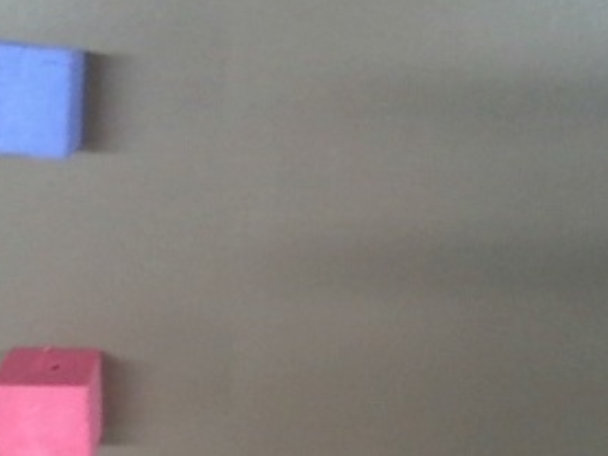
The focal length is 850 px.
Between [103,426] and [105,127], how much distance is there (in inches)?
7.95

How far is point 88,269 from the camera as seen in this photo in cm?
53.3

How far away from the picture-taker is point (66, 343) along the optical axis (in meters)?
0.543

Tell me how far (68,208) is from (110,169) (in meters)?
0.037

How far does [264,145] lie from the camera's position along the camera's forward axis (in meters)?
0.528

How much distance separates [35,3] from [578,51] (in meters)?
0.330

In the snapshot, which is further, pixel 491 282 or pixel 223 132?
pixel 491 282

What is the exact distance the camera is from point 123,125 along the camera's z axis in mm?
515

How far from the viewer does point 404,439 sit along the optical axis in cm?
58.6

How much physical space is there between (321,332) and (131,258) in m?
0.134

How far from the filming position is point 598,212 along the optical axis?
0.564 m

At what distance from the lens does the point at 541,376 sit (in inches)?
23.11

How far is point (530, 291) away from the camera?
1.875ft

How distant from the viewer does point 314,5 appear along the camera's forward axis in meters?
0.513

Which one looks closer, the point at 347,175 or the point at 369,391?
the point at 347,175

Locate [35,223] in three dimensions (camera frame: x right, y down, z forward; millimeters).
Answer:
(-170, -3, 522)

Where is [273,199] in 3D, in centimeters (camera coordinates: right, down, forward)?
(-2.0, -1.8, 53.7)

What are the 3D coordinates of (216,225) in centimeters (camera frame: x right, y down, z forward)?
(-5.6, -0.1, 53.7)

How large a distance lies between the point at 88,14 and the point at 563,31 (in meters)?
0.287

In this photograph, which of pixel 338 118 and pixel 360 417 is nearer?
pixel 338 118

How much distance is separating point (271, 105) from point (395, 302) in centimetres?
15.2
